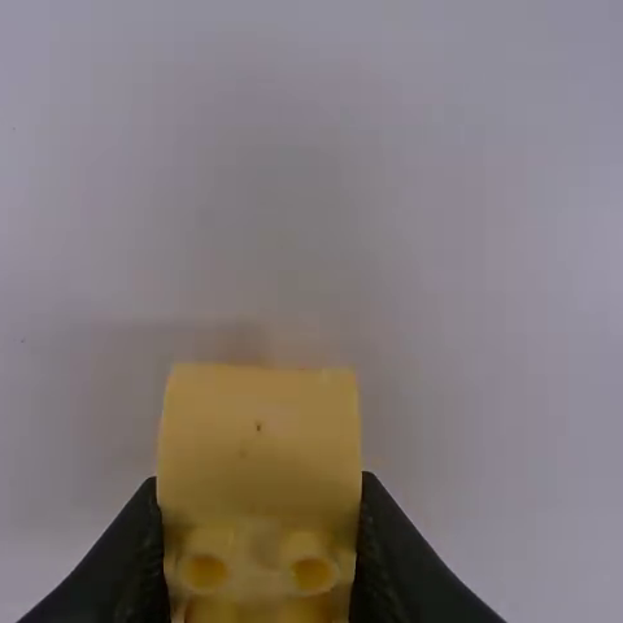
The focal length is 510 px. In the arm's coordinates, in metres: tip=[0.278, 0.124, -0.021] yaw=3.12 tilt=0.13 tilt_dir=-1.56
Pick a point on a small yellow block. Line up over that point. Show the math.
Small yellow block: at (258, 441)
Where the gripper would land: (262, 504)
Gap right in the image ≈ 0.000 m
Gap up in the image ≈ 0.020 m
Image right, in the arm's axes = (cos(yaw), sin(yaw)) = (cos(3.12), sin(3.12)) = (-1.000, 0.022)
Image up, in the arm's axes = (-sin(yaw), cos(yaw)) = (-0.022, -1.000)
Move = gap right × image right + gap up × image up = 0.000 × (-1.000, 0.022) + 0.020 × (-0.022, -1.000) = (0.000, -0.020) m
New position = tip + move = (0.278, 0.124) + (0.000, -0.020) = (0.278, 0.104) m
Distance to move = √(0.000² + (-0.020)²) = 0.02000 m
Lined up before the move (within 0.02 m)? 0.02000 ≥ 0.02, so no
